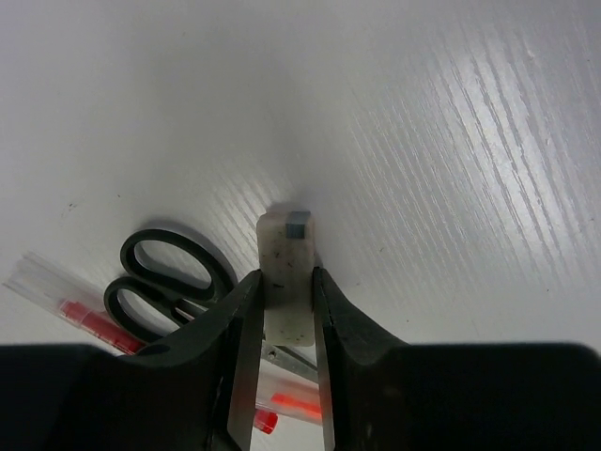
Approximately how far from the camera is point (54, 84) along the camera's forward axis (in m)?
0.135

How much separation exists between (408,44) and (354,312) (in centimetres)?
8.3

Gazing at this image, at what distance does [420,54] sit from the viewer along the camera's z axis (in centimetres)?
11.4

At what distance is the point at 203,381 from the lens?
6.0 cm

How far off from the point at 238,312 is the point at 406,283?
7.2 centimetres

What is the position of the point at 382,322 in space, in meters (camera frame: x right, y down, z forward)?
(0.033, 0.038, 0.151)

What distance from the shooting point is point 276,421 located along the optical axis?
0.577ft

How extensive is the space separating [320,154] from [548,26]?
0.077 metres

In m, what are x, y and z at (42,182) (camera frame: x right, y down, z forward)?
(-0.106, -0.019, 0.150)

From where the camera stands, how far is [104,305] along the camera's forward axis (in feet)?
0.541

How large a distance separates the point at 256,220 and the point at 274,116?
0.039 metres

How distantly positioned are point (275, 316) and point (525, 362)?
11.9 cm

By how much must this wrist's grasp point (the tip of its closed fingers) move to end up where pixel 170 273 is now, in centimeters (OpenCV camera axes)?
(-5.1, 0.0, 0.8)

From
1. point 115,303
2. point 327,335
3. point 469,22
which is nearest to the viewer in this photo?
point 327,335

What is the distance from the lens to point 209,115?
131 mm

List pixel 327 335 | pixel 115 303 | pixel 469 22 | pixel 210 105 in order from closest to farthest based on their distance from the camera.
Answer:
pixel 327 335 → pixel 469 22 → pixel 210 105 → pixel 115 303

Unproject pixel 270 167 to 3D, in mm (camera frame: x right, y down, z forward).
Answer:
(-11, -22, 134)

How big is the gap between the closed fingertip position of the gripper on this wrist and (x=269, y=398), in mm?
65

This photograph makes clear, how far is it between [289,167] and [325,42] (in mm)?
42

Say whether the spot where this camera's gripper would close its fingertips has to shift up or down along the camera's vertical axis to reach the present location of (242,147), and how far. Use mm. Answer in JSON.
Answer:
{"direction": "up", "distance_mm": 48}

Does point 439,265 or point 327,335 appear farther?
point 439,265

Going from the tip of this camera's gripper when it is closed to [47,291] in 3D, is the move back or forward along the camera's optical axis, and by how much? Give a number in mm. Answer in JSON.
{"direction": "forward", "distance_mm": 21}

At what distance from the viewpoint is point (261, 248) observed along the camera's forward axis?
0.445 feet

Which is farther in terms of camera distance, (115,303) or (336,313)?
(115,303)

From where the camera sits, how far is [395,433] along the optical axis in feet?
0.117

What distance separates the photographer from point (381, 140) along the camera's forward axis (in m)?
0.125

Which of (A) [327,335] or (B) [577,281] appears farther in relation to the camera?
(B) [577,281]
